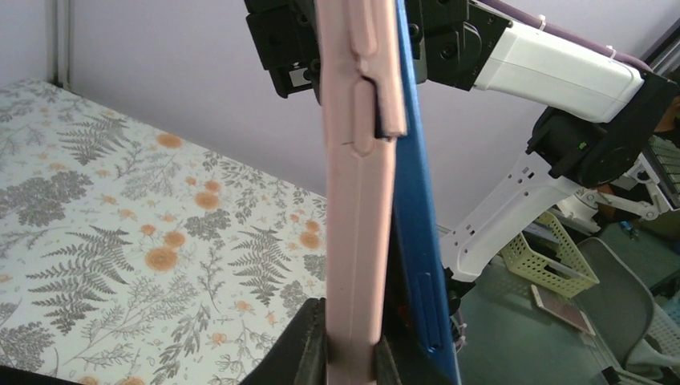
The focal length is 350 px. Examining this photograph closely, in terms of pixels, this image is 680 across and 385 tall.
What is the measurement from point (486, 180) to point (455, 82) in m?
0.596

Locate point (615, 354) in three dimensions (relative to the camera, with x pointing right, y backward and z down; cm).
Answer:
(68.4, -85.8, 40.6)

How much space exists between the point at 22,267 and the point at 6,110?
0.326 m

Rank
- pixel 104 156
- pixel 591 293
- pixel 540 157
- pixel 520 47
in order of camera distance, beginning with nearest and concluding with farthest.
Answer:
pixel 520 47 → pixel 540 157 → pixel 104 156 → pixel 591 293

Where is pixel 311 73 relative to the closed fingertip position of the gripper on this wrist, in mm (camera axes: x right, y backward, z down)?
(-17, -81, -94)

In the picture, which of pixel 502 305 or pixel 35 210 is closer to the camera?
pixel 35 210

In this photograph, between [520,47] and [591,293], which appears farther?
[591,293]

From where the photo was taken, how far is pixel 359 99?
6.3 cm

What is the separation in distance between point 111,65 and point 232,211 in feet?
1.306

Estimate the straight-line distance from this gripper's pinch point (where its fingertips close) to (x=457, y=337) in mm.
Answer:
593

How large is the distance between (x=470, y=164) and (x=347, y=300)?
77.4cm

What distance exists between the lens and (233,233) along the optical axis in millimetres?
576

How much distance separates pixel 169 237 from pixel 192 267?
62 millimetres

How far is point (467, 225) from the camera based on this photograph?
1.610ft

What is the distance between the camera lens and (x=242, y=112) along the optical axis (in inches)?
28.77

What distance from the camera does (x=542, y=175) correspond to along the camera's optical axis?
0.408 metres

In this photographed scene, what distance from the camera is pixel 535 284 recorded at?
2.792 feet

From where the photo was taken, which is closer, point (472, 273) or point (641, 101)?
point (641, 101)

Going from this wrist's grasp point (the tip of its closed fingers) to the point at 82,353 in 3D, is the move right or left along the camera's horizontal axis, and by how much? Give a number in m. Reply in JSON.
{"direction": "left", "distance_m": 0.275}

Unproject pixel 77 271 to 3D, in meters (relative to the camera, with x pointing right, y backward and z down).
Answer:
(-0.324, -0.421, 0.098)

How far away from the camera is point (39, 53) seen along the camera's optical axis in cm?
64.2

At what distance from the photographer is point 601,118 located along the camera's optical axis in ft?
1.119

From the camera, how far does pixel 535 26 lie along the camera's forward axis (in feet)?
0.951

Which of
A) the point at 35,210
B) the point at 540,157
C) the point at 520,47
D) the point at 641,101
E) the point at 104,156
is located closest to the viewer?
the point at 520,47

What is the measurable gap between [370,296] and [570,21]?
73.7cm

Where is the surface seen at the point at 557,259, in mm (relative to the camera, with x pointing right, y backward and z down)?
(592, -943, 186)

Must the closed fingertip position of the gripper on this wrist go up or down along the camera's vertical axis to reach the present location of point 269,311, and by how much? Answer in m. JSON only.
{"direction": "down", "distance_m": 0.137}
